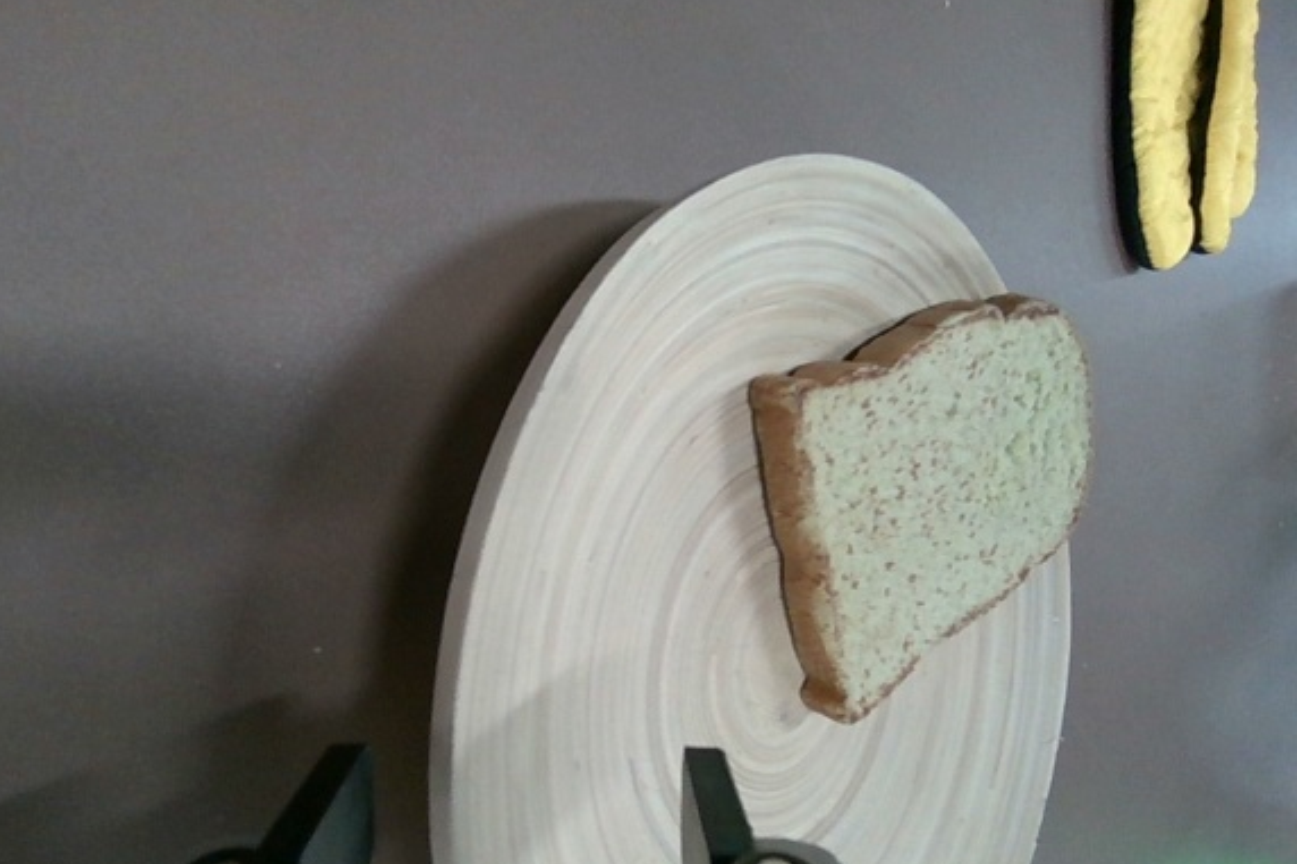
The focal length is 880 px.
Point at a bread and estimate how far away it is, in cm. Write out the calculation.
Location: (926, 459)
Edge pixels: (906, 320), (961, 628)
Apparent size = sqrt((961 - 906)^2 + (628 - 320)^2) = 313 px
Actual size: about 11.1 cm
Distance from the camera = focal length * actual size / apparent size = 880 * 11.1 / 313 = 31.2 cm
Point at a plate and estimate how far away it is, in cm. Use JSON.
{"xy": [613, 640], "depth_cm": 23.0}
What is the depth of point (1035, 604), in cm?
35.7
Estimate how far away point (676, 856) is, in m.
0.252
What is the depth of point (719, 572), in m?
0.265
